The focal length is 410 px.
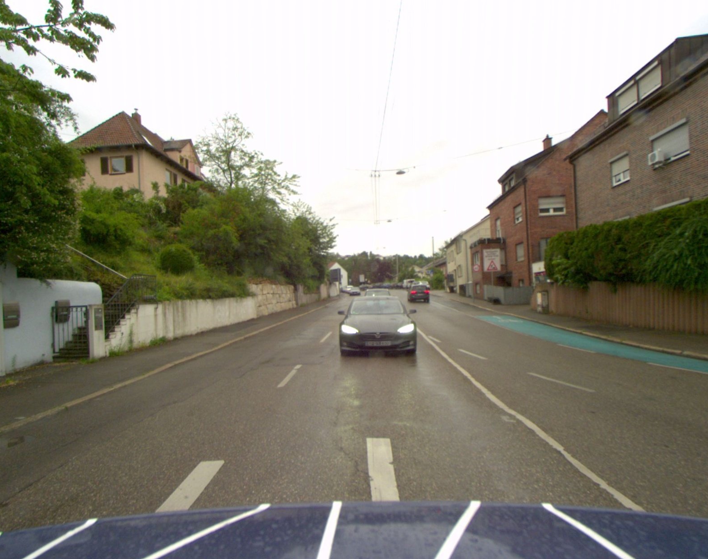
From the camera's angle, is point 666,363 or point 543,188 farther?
point 543,188

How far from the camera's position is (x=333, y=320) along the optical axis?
22.3 m

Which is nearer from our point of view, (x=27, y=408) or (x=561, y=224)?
(x=27, y=408)

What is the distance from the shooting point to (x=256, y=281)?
2713 cm

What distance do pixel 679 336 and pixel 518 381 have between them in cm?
882

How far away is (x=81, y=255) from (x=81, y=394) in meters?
8.38

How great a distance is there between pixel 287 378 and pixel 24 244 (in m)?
6.22

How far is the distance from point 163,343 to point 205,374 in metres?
5.33

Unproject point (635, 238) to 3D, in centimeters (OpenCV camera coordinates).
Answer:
(916, -130, 1381)

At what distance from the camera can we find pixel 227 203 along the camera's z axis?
27.2 metres

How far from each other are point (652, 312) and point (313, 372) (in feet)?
39.6

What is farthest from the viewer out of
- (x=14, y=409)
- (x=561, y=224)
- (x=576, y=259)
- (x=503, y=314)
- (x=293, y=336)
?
(x=561, y=224)

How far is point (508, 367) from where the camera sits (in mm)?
8828

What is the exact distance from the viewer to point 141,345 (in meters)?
12.5

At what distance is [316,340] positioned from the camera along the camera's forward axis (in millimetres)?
14285

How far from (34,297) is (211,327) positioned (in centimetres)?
805

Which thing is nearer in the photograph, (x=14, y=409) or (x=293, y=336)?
(x=14, y=409)

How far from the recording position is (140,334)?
12532 mm

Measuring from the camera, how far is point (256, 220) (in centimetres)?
2501

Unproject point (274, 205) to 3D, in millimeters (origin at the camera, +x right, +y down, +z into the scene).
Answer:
(-5830, -5296, 29532)

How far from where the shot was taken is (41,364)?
10014mm

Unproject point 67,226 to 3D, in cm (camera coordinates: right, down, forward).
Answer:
(-680, -125, 948)

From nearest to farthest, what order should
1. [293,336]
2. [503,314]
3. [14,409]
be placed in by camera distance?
[14,409], [293,336], [503,314]
